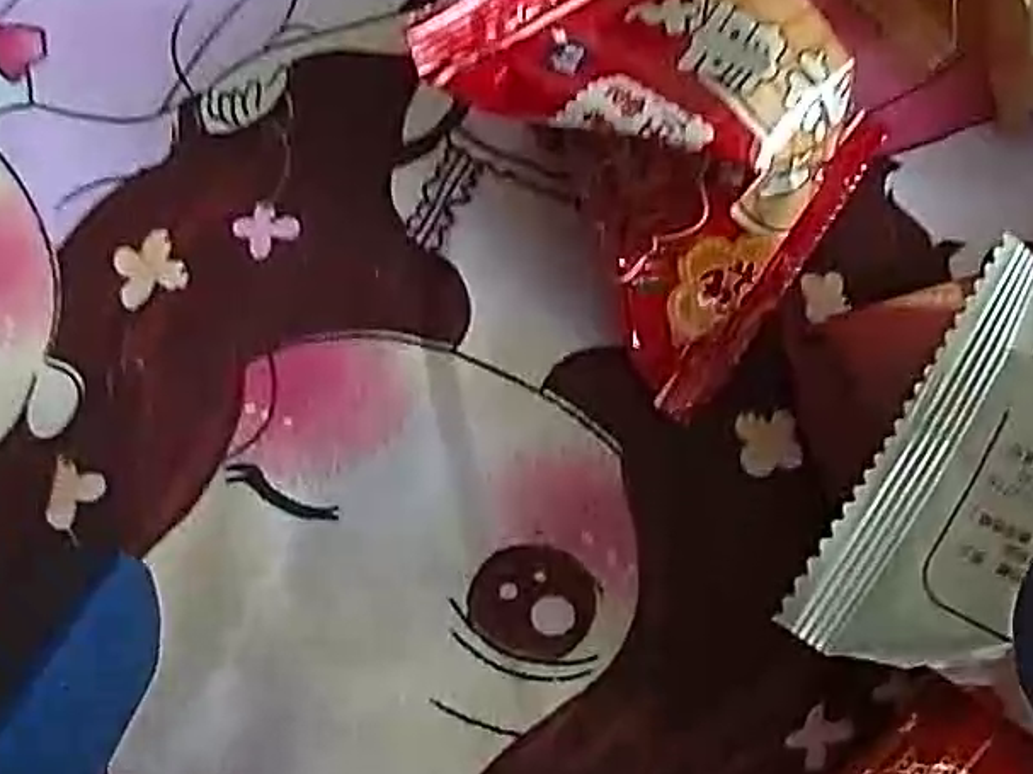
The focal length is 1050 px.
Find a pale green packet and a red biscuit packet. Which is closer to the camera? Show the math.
Pale green packet: at (1032, 441), depth ≈ 13.4 cm
Red biscuit packet: at (654, 33), depth ≈ 15.5 cm
Comparison: 13.4 < 15.5
Answer: pale green packet
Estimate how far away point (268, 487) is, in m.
0.155
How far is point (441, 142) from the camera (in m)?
0.187
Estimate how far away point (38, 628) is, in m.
0.082
